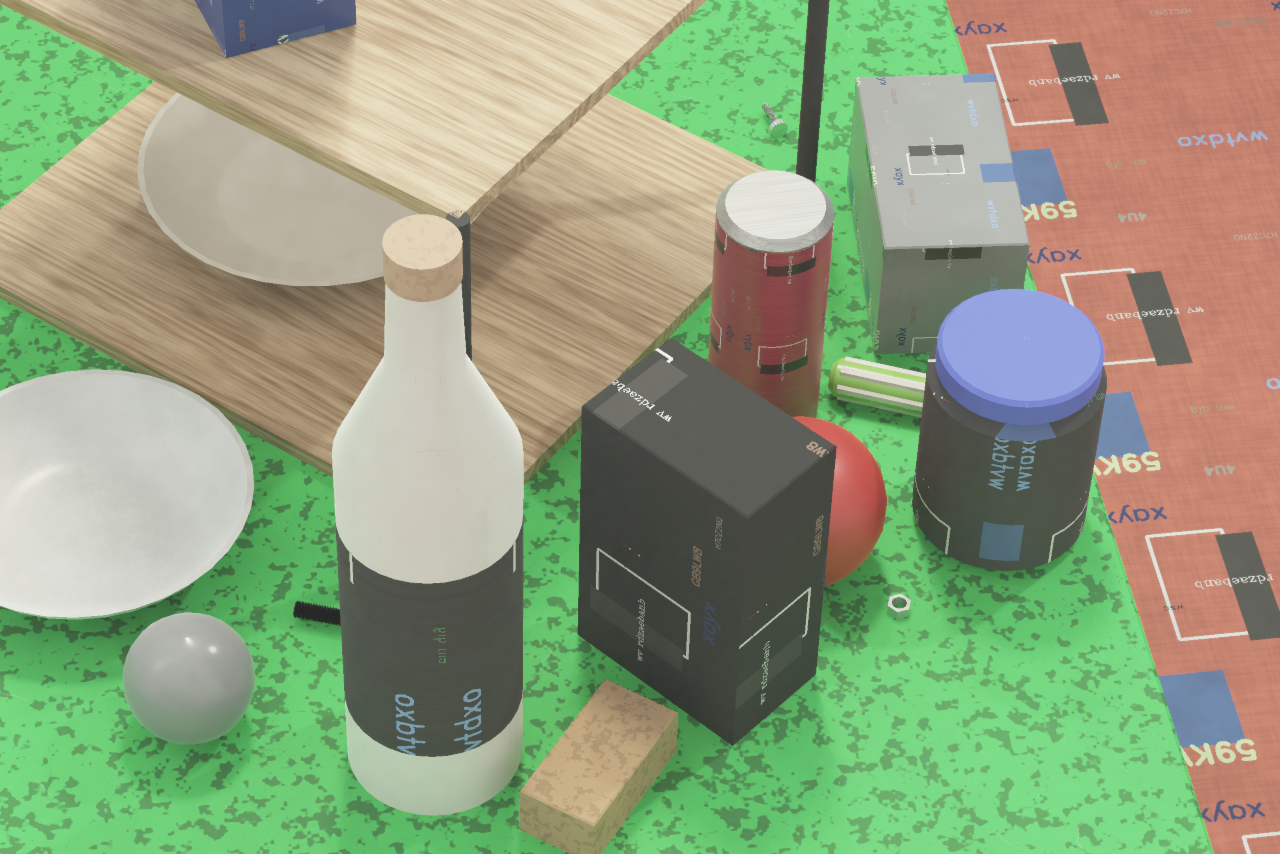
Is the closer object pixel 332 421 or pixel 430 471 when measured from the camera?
pixel 430 471

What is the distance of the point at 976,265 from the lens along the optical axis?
1.74 metres

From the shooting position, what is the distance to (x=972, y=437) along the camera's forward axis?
5.326ft

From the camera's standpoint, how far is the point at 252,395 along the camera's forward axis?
173.9 cm

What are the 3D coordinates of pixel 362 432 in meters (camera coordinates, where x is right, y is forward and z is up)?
(-0.108, 1.447, -0.002)

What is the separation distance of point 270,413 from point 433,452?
310mm

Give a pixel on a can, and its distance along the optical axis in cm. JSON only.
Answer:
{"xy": [772, 287], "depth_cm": 165.5}

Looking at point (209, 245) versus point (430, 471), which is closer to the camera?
point (430, 471)

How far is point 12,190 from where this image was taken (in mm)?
1845

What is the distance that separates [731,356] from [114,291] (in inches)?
12.21

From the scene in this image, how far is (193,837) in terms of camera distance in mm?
1571

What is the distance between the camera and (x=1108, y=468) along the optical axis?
2856 mm

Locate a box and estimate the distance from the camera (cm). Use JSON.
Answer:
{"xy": [703, 539], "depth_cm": 153.6}

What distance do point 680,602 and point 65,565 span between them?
11.47 inches

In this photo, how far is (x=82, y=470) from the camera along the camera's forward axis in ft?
5.61

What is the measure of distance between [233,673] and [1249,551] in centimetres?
137.9

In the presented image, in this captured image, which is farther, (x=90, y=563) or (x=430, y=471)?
(x=90, y=563)

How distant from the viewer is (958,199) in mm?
1752

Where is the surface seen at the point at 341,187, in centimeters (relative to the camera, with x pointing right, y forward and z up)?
(-14.8, 183.3, 11.8)
